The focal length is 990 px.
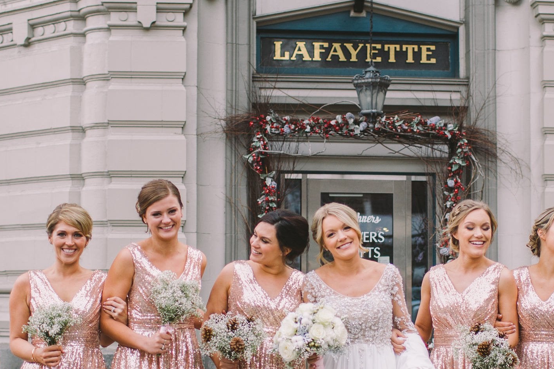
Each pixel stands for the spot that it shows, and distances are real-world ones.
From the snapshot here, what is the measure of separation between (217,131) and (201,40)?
100cm

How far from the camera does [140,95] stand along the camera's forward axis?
10.6m

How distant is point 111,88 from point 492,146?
163 inches

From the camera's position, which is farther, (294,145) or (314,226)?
(294,145)

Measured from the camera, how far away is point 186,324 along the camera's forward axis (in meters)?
5.05

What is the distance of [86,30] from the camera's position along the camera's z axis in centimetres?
1103

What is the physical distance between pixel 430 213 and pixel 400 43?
1.97m

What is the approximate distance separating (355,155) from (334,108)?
1.90 ft

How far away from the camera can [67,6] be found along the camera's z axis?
36.3 feet

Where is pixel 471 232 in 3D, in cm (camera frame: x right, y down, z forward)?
(101, 25, 508)

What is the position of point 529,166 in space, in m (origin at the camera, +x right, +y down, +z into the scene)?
(2.79, -0.21, 10.75)

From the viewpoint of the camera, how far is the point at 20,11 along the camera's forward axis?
37.9 feet

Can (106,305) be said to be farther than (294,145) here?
No

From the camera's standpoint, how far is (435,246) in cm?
1105

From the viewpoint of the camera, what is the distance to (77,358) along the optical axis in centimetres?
493

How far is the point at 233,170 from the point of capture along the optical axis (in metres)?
10.8

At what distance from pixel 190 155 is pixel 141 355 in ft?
19.2

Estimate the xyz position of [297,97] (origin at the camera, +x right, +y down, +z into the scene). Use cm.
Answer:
(23, -96, 1100)

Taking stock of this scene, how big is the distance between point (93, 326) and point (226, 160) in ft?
19.4

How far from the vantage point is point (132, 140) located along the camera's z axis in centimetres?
1058

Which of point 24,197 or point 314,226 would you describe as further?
point 24,197
